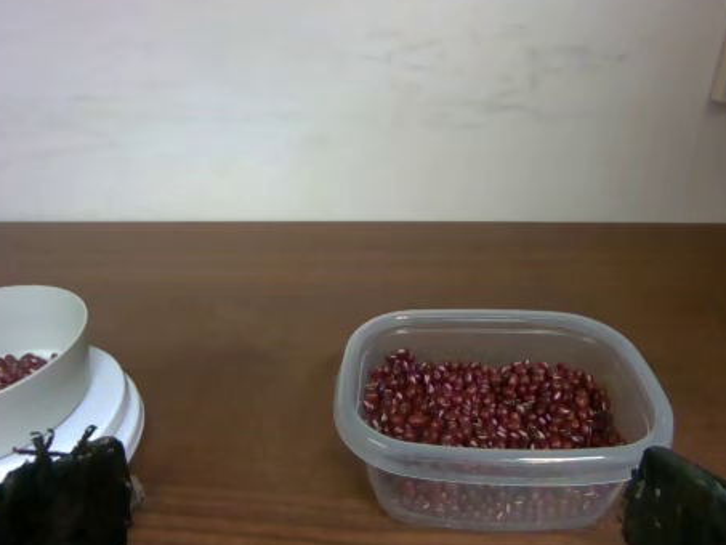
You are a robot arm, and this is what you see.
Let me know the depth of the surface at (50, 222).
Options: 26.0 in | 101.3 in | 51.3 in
26.0 in

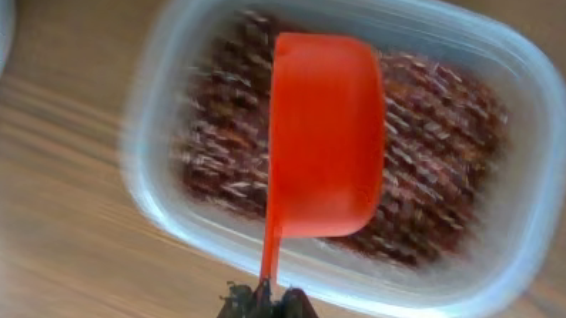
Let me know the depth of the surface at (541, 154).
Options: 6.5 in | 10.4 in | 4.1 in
6.5 in

